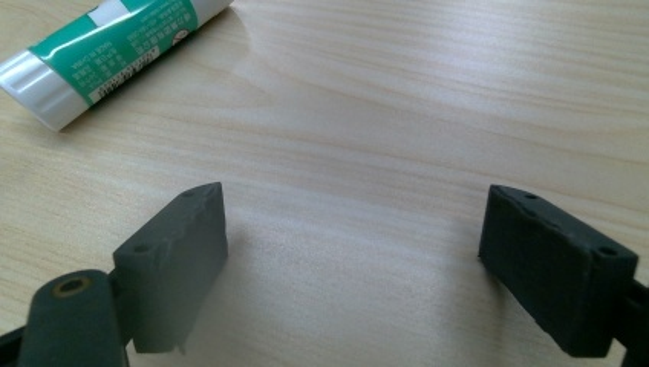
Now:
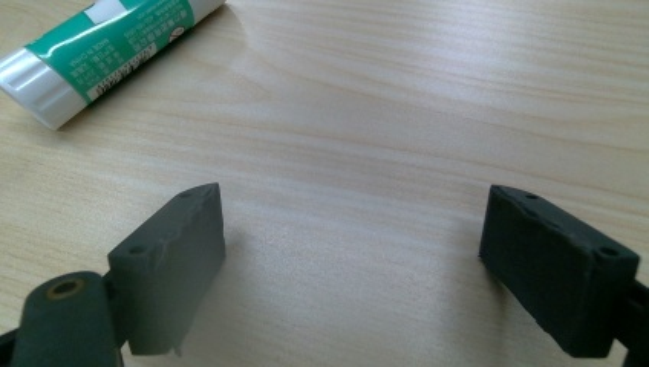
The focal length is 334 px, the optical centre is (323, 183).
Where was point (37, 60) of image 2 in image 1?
[39, 62]
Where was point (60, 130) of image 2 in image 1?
[62, 132]
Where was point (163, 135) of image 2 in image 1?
[163, 138]
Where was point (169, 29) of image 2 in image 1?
[172, 32]
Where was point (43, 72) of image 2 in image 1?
[46, 74]
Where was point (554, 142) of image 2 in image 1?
[559, 153]
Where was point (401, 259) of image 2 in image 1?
[400, 270]
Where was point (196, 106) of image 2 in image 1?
[198, 110]
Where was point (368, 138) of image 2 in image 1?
[369, 145]
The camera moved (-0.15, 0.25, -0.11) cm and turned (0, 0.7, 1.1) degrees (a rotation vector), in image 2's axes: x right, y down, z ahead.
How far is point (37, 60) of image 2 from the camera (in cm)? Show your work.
Match in image 1: (39, 62)
Lens distortion: small
With the camera's turn undone = (39, 62) rotated by (0, -0.7, -1.1) degrees = (30, 66)
Shift in x = 30 - 37 = -7 px, too small to triangulate
Depth by eye: about 11.0 cm
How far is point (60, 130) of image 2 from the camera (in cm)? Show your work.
Match in image 1: (62, 132)
Lens distortion: small
With the camera's turn undone = (62, 132) rotated by (0, -0.7, -1.1) degrees = (54, 137)
Shift in y = 137 - 130 = 7 px, too small to triangulate
Depth by eye: about 12.6 cm
